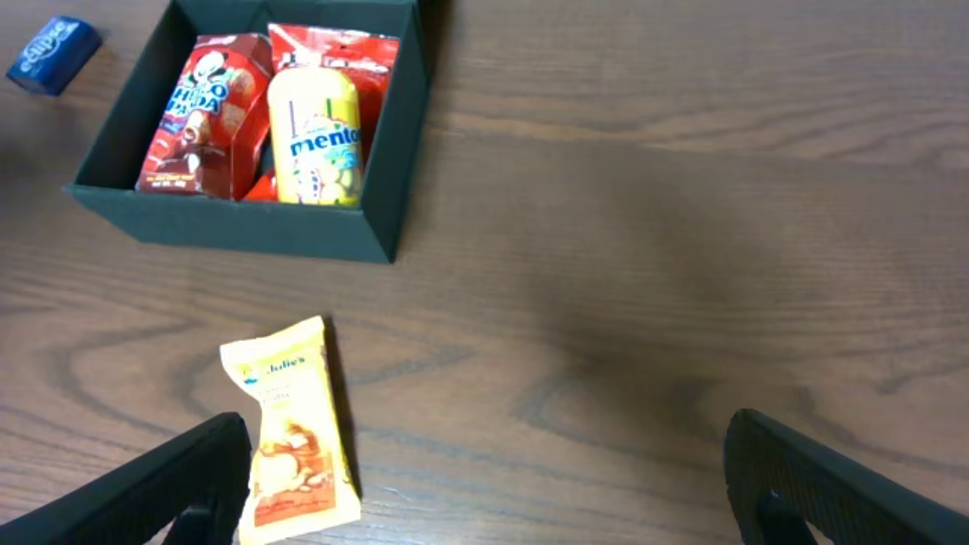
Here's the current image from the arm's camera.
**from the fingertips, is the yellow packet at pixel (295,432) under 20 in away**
yes

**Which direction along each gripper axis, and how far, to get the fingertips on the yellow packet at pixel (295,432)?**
left by 4.4 in, down by 5.4 in, forward by 6.0 in

